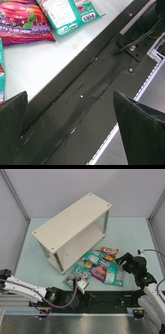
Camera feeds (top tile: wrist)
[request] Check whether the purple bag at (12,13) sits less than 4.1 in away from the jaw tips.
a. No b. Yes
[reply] a
